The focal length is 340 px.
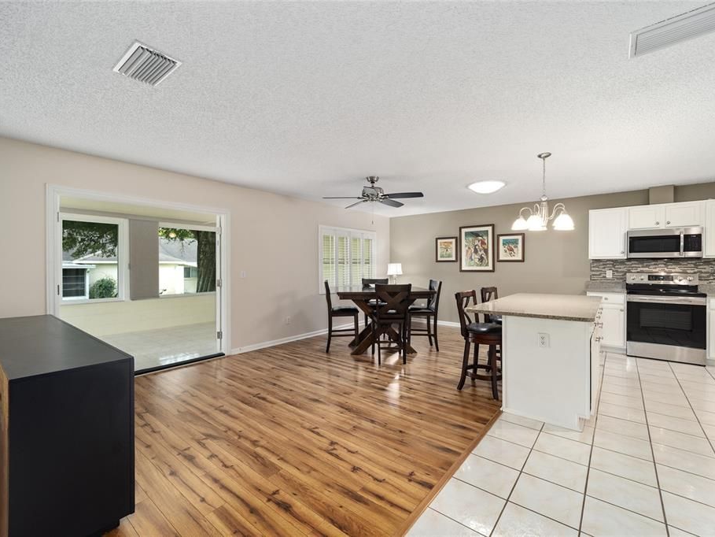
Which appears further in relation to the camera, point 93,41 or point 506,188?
point 506,188

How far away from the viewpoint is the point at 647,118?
8.83 feet

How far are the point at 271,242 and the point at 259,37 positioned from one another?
145 inches

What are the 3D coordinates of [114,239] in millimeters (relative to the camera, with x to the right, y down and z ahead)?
(-4555, -541, 6349)

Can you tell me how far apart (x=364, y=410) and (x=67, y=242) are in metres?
6.18

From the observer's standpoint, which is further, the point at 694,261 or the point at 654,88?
the point at 694,261

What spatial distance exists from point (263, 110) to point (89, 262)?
553cm

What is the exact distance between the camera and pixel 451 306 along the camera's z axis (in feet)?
22.6

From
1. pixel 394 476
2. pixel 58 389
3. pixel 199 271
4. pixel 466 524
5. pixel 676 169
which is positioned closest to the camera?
pixel 58 389

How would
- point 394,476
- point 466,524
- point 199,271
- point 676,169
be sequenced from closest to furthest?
1. point 466,524
2. point 394,476
3. point 676,169
4. point 199,271

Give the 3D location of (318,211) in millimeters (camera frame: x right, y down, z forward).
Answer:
(-696, -1004, 6025)

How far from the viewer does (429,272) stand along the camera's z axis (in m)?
7.27

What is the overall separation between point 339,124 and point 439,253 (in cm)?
474

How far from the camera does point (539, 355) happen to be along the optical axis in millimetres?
2765

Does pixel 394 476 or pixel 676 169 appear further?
pixel 676 169

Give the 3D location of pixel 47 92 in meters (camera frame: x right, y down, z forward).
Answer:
(-2.04, -1.16, 2.22)

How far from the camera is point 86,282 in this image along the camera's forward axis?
6066mm

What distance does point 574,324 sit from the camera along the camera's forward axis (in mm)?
2620

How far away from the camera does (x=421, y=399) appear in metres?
3.15

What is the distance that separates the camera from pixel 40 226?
10.3 ft

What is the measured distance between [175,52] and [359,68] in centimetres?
100

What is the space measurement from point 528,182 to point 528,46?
124 inches

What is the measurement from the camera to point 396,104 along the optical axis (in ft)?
8.00
